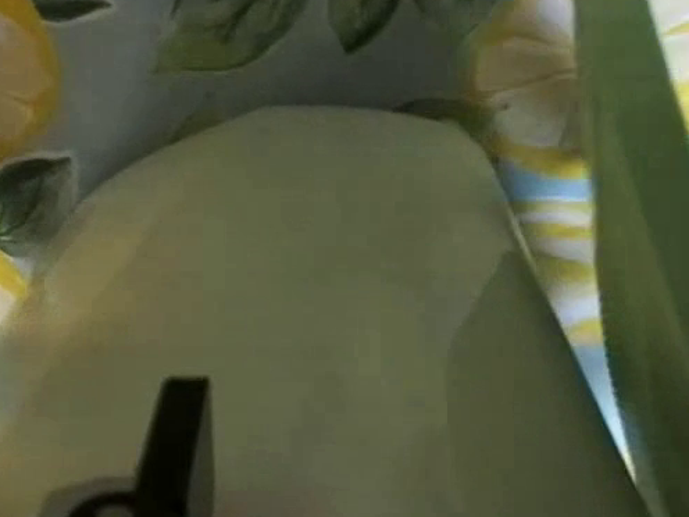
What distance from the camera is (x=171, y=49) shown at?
29.0 cm

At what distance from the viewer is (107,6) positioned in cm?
28.1

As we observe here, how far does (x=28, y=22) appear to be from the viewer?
0.931 ft

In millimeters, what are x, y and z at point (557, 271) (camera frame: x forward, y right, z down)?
(344, 71, 5)

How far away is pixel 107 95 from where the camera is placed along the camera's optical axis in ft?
0.978

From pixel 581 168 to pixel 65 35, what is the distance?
0.159 meters

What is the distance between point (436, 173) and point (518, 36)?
5.8 cm

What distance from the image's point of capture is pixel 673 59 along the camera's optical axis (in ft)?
0.961

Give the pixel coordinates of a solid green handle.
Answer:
[679,307]

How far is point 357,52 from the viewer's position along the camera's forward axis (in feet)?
0.962

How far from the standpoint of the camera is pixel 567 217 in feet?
1.083

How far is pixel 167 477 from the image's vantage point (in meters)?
0.125

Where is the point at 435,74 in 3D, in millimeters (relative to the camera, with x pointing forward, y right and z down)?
(298, 26, -53)

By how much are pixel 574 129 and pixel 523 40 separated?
3.5 centimetres

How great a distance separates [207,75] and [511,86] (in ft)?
0.291
